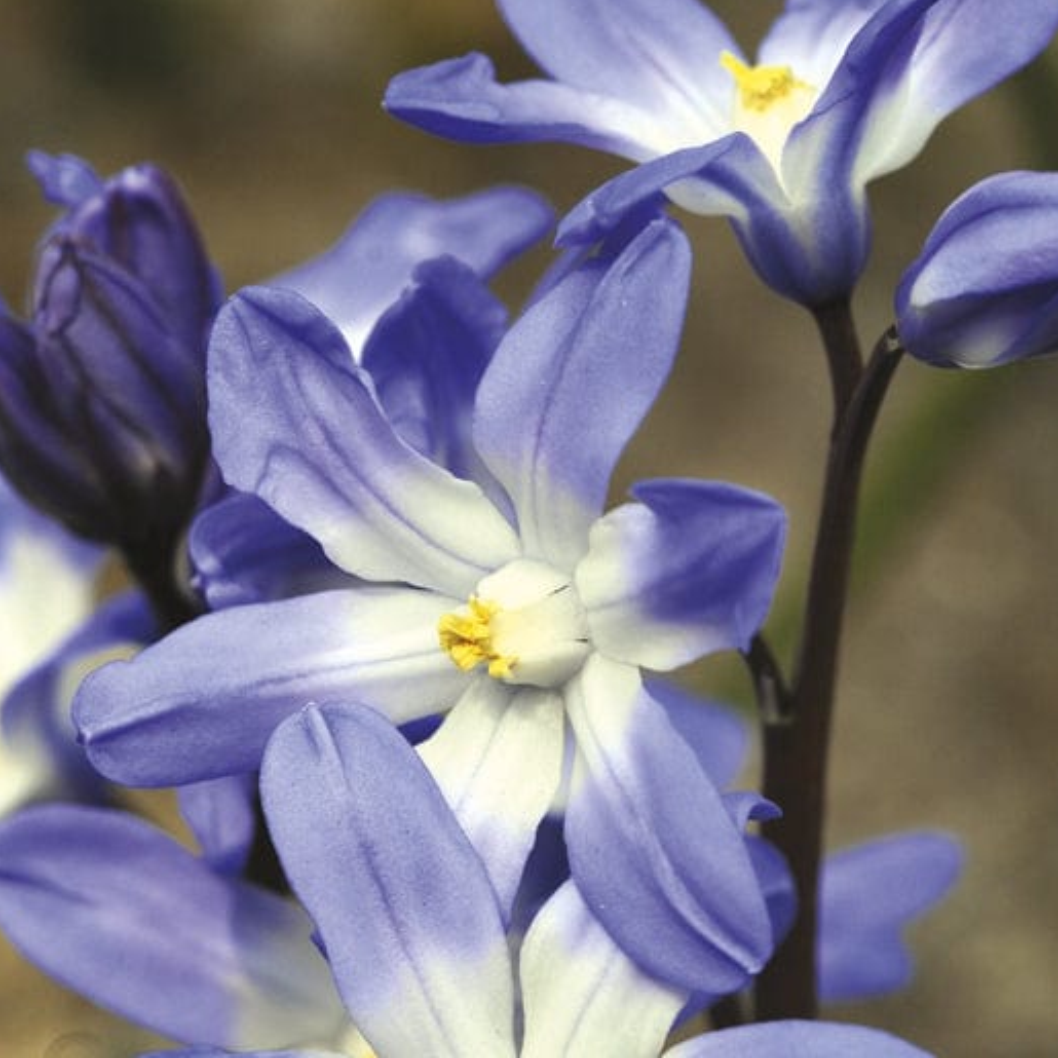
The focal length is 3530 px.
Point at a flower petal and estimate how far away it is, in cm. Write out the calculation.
Position in the image: (259, 683)
Opposite edges: (83, 732), (448, 609)
Span in the image = √((448 − 83)² + (732 − 609)²) = 385 px
True span ≈ 1.8 cm
Distance = focal length × true span ÷ span in the image = 3530 × 1.8 ÷ 385 = 16.5 cm
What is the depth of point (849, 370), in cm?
16.9
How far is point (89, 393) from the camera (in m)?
0.180
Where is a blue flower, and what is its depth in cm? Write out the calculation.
Position in the image: (481, 598)
Opposite edges: (222, 315), (765, 950)
Span in the image = √((765 − 222)² + (950 − 315)²) = 836 px
True span ≈ 3.9 cm
Distance = focal length × true span ÷ span in the image = 3530 × 3.9 ÷ 836 = 16.5 cm
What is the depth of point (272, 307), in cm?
16.2
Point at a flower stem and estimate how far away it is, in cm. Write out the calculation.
Position in the image: (820, 666)
Opposite edges: (777, 1017), (845, 303)
Span in the image = √((845 − 777)² + (1017 − 303)²) = 717 px
True span ≈ 3.5 cm
Distance = focal length × true span ÷ span in the image = 3530 × 3.5 ÷ 717 = 17.2 cm
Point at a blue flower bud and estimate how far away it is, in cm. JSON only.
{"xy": [1040, 266], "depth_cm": 15.8}
